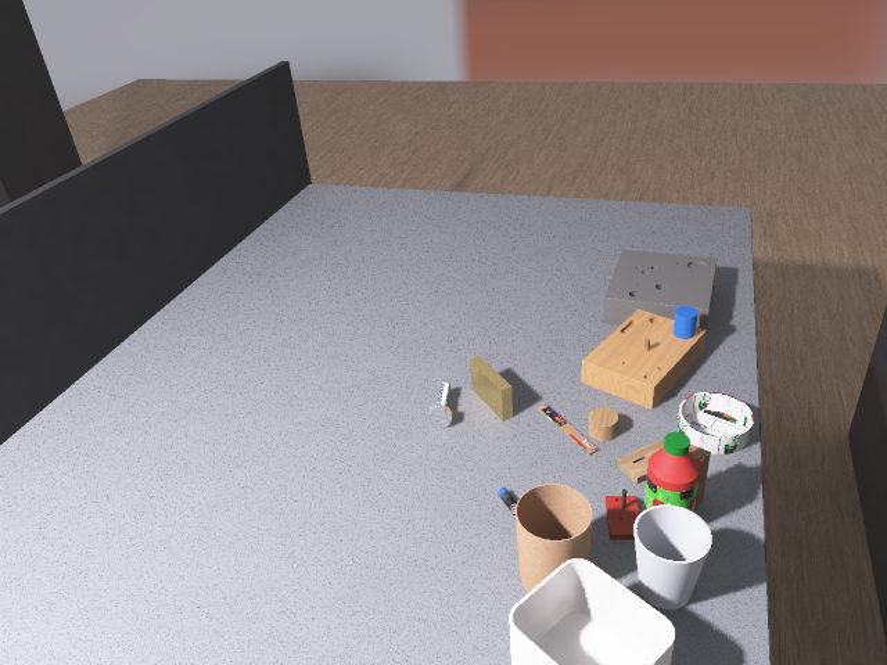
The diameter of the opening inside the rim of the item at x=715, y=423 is 0.097 m.
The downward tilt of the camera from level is 33 deg.
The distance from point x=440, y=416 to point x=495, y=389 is 0.095 m.
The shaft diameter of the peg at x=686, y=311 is 0.036 m.
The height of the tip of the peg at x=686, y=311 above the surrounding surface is 0.043 m.
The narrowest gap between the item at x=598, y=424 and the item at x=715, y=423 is 0.088 m.
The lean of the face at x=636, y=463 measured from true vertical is 89 deg.
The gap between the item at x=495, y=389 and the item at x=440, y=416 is 0.036 m.
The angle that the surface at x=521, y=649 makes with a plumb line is 0 deg.
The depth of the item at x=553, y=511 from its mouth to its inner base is 0.106 m.
